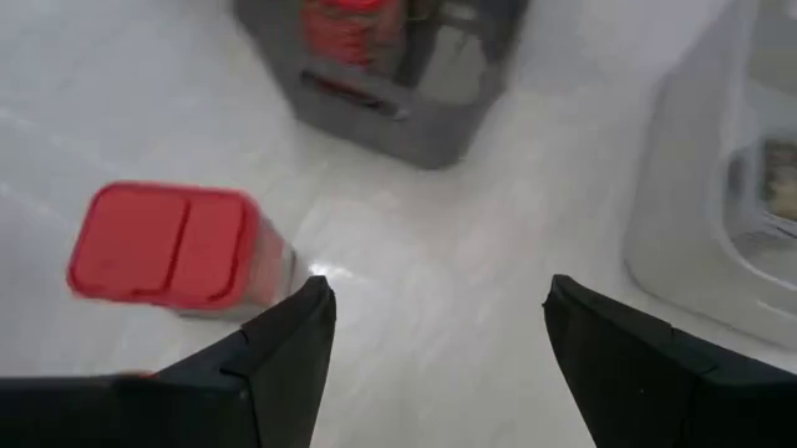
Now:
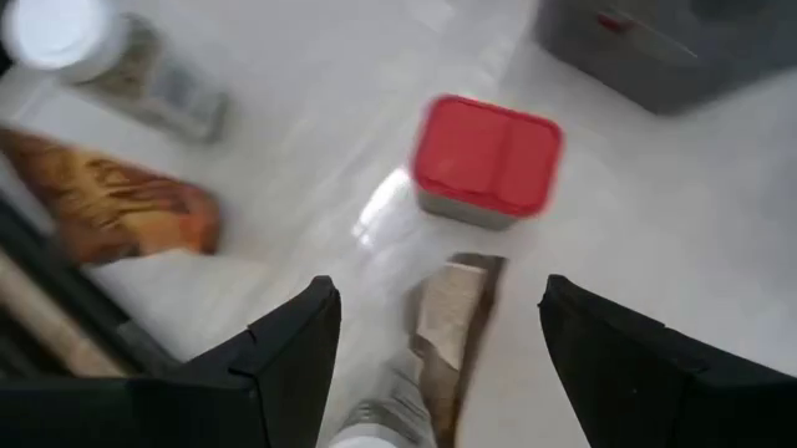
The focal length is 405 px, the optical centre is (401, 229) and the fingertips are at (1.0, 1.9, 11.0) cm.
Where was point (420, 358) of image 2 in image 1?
out of view
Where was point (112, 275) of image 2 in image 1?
out of view
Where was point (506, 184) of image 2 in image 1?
[183, 274]
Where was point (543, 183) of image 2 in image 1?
[233, 263]
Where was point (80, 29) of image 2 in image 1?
out of view
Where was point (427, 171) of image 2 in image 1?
[84, 277]
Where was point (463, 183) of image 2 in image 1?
[130, 281]
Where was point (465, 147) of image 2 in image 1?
[131, 238]
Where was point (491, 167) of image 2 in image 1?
[168, 256]
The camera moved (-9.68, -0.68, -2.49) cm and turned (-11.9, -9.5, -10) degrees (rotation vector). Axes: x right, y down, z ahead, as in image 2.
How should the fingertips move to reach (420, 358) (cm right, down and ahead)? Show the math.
In image 1: out of view, so can't triangulate
Estimated depth ≈ 16.6 cm
Right of the camera = (x - centre x) · depth / focal length = (420 - 401) · 16.6 / 405 = 0.8 cm
Down from the camera = (y - centre y) · depth / focal length = (358 - 229) · 16.6 / 405 = 5.3 cm
Offset = (right, down, depth) - fingertips = (0.8, 5.3, 16.6) - (1.0, 1.9, 11.0) = (-0.2, 3.4, 5.6) cm
Between the fingers? no
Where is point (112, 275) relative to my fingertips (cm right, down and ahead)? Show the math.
In image 1: out of view, so can't triangulate
Estimated depth ≈ 26.0 cm
Right of the camera ≈ -18.8 cm
Down from the camera ≈ 3.0 cm
Offset = (right, down, depth) - fingertips = (-18.8, 3.0, 26.0) - (1.0, 1.9, 11.0) = (-19.8, 1.1, 15.0) cm
Between the fingers? no
